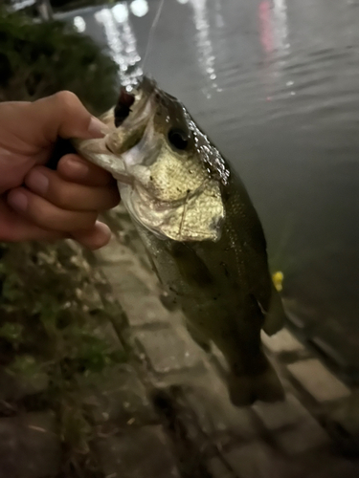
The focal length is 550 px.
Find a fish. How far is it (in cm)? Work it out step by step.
Location: (196, 230)
Endpoints: (124, 90), (277, 400)
Size in pixels = √((277 - 124)² + (400 - 90)²) = 346 px
Actual size ≈ 27.0 cm
Distance from the camera = focal length · actual size / size in pixels = 550 · 27.0 / 346 = 42.9 cm
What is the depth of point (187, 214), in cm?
41.1
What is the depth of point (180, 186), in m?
0.40
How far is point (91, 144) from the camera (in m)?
0.39
